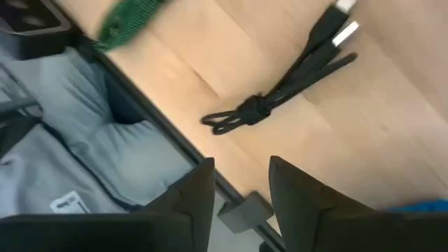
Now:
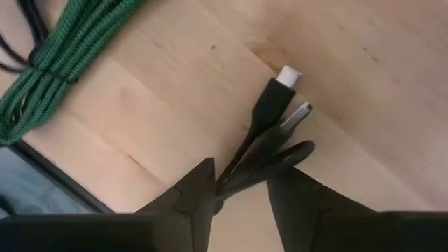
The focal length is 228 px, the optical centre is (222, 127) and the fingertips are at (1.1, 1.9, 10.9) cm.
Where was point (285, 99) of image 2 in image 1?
[339, 22]
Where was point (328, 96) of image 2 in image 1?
[375, 19]
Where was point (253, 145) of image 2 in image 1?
[306, 60]
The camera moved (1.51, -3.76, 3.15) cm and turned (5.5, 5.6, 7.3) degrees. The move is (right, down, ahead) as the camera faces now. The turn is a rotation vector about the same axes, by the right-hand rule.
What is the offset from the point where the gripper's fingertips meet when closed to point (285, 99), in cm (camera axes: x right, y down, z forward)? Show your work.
Match in image 1: (339, 22)
Lens distortion: small
With the camera's turn undone = (339, 22) rotated by (-5.5, -5.6, -7.3) degrees = (297, 40)
Parallax in y = 40 - 99 = -59 px
Pixels from centre = 40 - 127 = -87 px
Depth = (focal length * move down - pixels from centre * move ahead) / parallax = (228 * (-3.76) - (-87) * 3.15) / (-59) = (-857.28 - (-274.05)) / (-59) = -583.23 / (-59) = 9.9 cm
Right of the camera = (x - centre x) * depth / focal length = (285 - 222) * 9.9 / 228 = 2.7 cm
Down from the camera = (y - centre y) * depth / focal length = (99 - 127) * 9.9 / 228 = -1.2 cm
From the fingertips = (right, down, depth) - fingertips = (2.7, -1.2, 9.9) - (1.1, 1.9, 10.9) = (1.6, -3.1, -1.0) cm
Is that point where the fingertips would close? no
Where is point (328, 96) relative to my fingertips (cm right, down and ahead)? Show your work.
Match in image 1: (375, 19)
Lens distortion: small
With the camera's turn undone = (375, 19) rotated by (-5.5, -5.6, -7.3) degrees = (327, 34)
Parallax in y = 34 - 96 = -62 px
Pixels from centre = 34 - 127 = -93 px
Depth = (focal length * move down - pixels from centre * move ahead) / parallax = (228 * (-3.76) - (-93) * 3.15) / (-62) = (-857.28 - (-292.95)) / (-62) = -564.33 / (-62) = 9.1 cm
Right of the camera = (x - centre x) * depth / focal length = (328 - 222) * 9.1 / 228 = 4.2 cm
Down from the camera = (y - centre y) * depth / focal length = (96 - 127) * 9.1 / 228 = -1.2 cm
From the fingertips = (right, down, depth) - fingertips = (4.2, -1.2, 9.1) - (1.1, 1.9, 10.9) = (3.1, -3.1, -1.8) cm
Is that point where the fingertips would close? no
